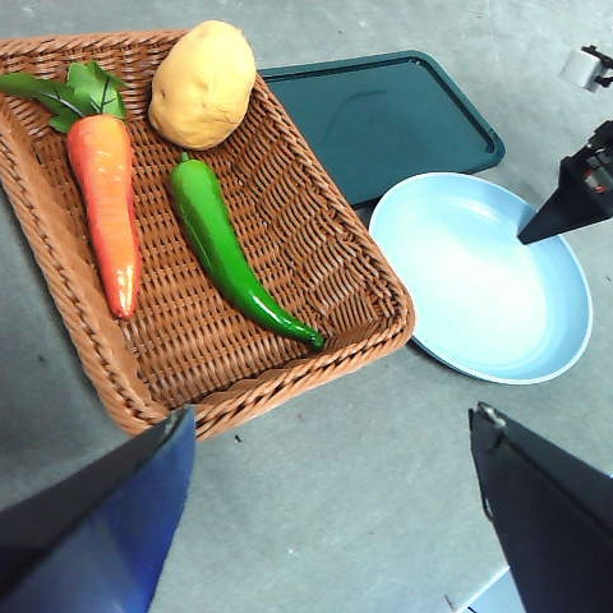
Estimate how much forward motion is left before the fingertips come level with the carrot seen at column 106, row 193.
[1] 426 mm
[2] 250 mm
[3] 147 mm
[2] 250 mm
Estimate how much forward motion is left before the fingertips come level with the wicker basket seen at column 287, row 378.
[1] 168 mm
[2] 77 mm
[1] 168 mm
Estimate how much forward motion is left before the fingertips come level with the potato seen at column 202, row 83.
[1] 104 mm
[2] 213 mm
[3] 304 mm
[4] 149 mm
[3] 304 mm
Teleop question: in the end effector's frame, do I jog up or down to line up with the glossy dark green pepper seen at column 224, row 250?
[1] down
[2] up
[1] down
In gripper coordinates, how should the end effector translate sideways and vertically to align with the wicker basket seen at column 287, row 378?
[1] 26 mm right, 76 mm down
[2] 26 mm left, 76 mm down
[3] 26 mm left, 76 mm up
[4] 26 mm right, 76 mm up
[2] 26 mm left, 76 mm down
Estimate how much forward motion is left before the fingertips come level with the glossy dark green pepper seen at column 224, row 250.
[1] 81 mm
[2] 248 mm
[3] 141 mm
[2] 248 mm
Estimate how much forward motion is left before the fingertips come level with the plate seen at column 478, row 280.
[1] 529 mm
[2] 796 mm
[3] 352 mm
[3] 352 mm
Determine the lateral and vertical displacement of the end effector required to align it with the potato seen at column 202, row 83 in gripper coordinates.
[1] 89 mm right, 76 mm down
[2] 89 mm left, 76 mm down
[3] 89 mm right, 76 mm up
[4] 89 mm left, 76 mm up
[4] 89 mm left, 76 mm up
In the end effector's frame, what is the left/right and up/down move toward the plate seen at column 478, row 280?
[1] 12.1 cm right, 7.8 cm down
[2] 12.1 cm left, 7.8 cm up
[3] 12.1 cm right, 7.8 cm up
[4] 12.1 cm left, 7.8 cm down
[1] 12.1 cm right, 7.8 cm down
